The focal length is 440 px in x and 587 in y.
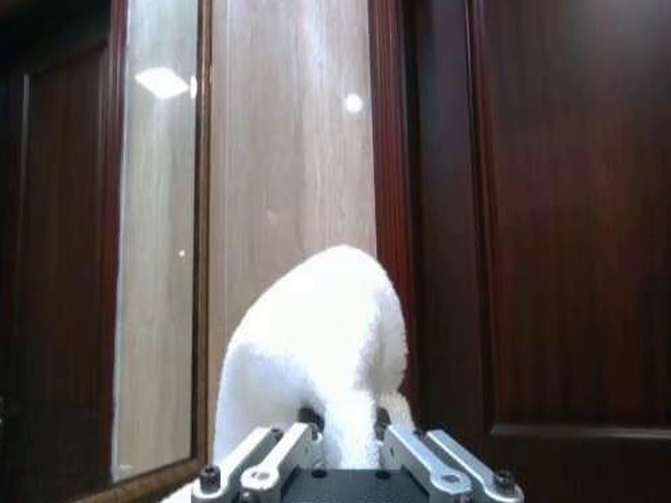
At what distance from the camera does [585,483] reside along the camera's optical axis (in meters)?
0.830

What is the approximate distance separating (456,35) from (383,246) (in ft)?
1.392

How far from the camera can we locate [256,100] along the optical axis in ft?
3.587

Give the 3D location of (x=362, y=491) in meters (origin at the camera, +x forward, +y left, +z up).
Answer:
(0.139, -0.009, -0.058)

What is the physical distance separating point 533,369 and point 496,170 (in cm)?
32.1

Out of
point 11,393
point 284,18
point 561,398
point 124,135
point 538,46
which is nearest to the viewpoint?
point 561,398

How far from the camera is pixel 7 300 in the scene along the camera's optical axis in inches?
56.46

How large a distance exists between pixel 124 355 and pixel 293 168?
58.6 centimetres

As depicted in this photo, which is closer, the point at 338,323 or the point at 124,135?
the point at 338,323

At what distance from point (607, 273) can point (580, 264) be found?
0.048m

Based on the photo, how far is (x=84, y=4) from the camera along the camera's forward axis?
4.692ft

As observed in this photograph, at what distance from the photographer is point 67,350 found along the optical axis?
1.303 metres

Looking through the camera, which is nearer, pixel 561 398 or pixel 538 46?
pixel 561 398

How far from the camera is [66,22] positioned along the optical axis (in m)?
1.497

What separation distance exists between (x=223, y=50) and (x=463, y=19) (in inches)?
23.53

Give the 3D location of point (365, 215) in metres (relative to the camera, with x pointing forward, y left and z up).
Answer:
(0.951, -0.062, 0.058)

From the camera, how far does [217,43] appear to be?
3.792ft

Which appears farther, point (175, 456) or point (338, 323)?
point (175, 456)

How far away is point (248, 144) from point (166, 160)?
0.251 meters

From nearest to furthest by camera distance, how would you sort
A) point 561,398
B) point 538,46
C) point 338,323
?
point 338,323 < point 561,398 < point 538,46

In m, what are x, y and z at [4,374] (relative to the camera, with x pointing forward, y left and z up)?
(1.393, 1.105, -0.308)

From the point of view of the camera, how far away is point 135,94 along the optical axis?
3.993ft

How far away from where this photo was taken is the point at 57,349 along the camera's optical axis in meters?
1.322
